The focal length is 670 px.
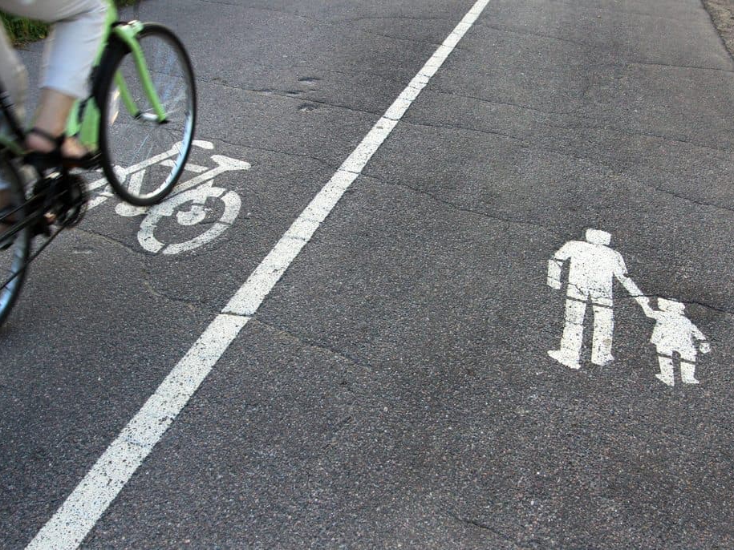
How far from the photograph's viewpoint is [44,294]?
3.56 m

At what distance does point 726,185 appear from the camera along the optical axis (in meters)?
5.17

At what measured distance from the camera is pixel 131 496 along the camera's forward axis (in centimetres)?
255

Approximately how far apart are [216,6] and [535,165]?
17.7ft

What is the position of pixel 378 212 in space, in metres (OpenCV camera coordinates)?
(0.07, -0.41, 4.44)

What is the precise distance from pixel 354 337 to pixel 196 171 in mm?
2041

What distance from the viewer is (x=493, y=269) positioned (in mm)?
3969

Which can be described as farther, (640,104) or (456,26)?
(456,26)

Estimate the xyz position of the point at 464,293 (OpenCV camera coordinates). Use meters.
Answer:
(0.54, 0.10, 3.76)

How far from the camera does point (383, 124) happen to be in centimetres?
572

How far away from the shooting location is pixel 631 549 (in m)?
2.46

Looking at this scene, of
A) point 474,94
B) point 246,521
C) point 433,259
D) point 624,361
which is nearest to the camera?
point 246,521

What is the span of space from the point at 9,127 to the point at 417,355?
2.18 metres

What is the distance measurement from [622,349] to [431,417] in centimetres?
114

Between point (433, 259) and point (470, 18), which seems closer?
point (433, 259)

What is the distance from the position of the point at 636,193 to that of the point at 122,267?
11.7 ft

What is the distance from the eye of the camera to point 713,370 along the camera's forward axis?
3342mm

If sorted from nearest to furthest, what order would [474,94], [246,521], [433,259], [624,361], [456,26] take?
[246,521] < [624,361] < [433,259] < [474,94] < [456,26]

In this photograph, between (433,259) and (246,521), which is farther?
(433,259)

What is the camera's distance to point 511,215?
4533 millimetres

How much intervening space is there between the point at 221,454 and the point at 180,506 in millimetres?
267

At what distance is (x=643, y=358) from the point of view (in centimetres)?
337

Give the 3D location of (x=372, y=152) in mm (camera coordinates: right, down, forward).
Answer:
(44, -949, 5222)
